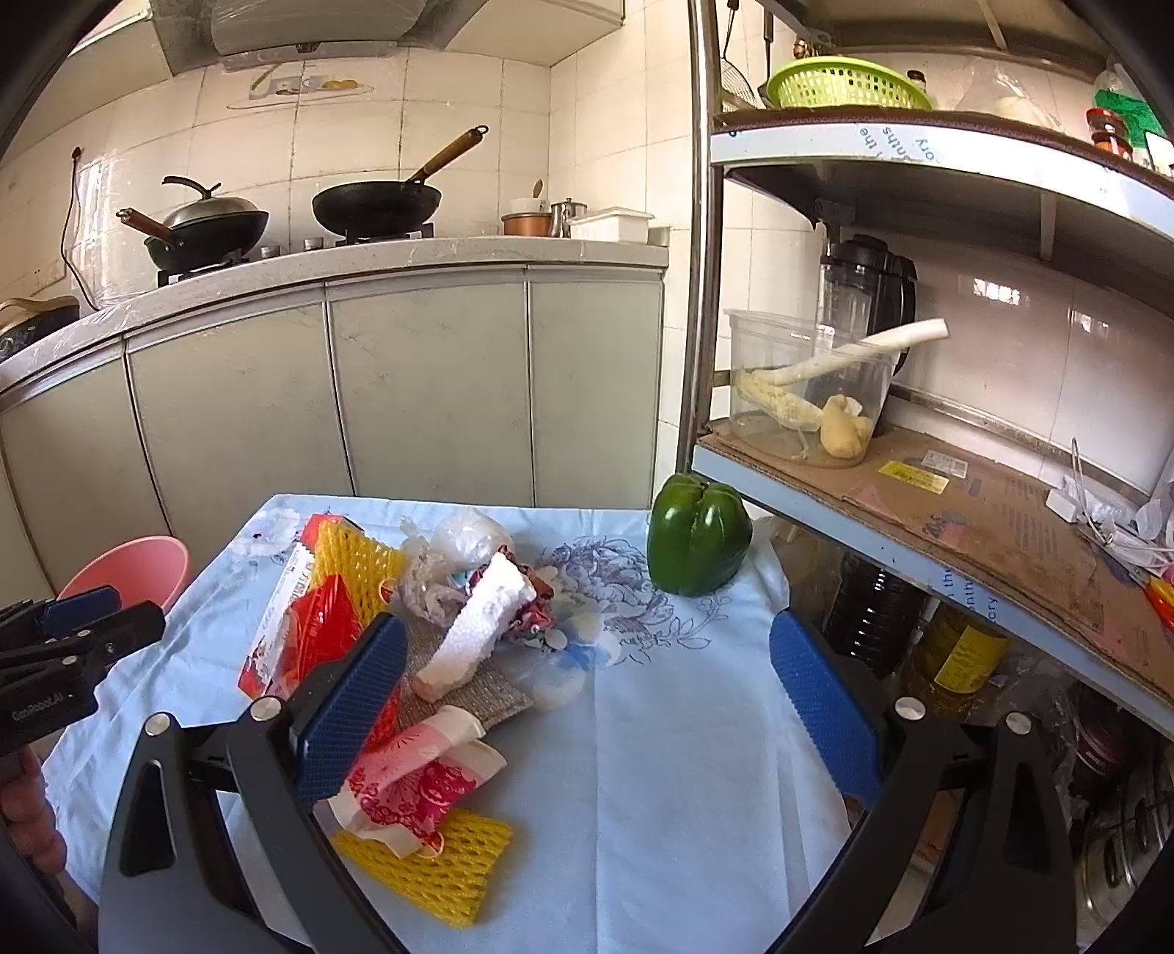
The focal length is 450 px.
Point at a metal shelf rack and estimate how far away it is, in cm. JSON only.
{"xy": [842, 515], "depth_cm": 39.9}
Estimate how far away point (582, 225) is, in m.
0.999
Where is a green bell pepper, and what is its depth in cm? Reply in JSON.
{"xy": [697, 536], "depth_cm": 30.6}
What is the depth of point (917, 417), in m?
0.622
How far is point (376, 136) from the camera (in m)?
0.910
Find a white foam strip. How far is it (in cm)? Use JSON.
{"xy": [477, 632], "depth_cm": 24.7}
